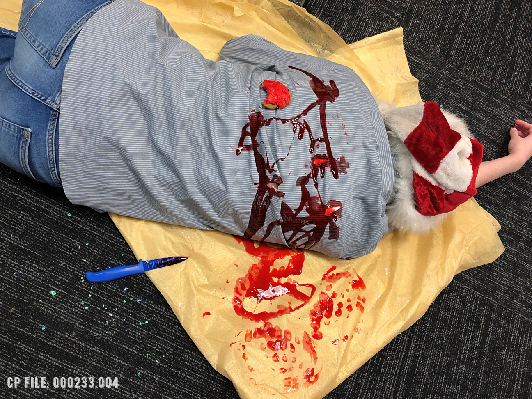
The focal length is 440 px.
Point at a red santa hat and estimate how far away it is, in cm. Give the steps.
Position in the image: (429, 164)
Endpoints: (425, 230), (432, 102)
Apparent size = √((432 - 425)² + (230 - 102)²) = 128 px
True size ≈ 26.0 cm
Depth = focal length · true size / apparent size = 440 · 26.0 / 128 = 89.4 cm
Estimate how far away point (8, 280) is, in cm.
94.7
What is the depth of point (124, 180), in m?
0.86
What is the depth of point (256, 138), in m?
0.84
